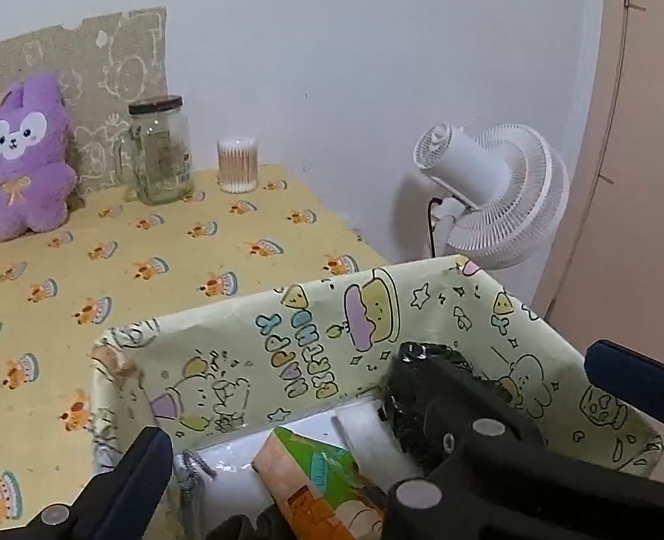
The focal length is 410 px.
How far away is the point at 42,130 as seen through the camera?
404mm

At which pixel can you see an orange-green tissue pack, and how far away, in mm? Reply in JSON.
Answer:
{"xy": [313, 500], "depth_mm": 129}

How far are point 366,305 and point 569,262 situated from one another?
1123 millimetres

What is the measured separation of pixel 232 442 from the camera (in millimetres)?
196

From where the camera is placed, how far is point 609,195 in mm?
906

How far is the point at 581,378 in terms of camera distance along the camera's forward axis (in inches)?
5.91

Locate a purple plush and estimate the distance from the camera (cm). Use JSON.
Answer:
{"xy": [30, 153], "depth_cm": 39.6}

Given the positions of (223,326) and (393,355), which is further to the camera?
(393,355)

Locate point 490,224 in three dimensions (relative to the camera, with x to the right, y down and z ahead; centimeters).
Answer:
(27.2, -8.4, 65.8)

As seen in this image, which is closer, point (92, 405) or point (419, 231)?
point (92, 405)

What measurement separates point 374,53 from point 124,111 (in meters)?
0.42

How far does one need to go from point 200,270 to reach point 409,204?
581 mm

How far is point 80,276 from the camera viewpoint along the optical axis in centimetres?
35.3

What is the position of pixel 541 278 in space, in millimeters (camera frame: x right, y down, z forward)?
(672, 9, 1182)

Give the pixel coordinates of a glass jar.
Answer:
(161,150)

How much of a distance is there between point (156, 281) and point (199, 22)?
0.41m

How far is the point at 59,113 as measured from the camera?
0.42 m

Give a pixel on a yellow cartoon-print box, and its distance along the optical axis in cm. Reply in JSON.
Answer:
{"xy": [250, 338], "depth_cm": 17.2}

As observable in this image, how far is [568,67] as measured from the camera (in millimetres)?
835

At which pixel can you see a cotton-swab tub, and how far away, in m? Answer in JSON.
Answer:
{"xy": [237, 165], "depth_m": 0.529}

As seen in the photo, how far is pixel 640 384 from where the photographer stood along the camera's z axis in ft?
0.36

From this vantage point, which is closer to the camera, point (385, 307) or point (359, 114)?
point (385, 307)
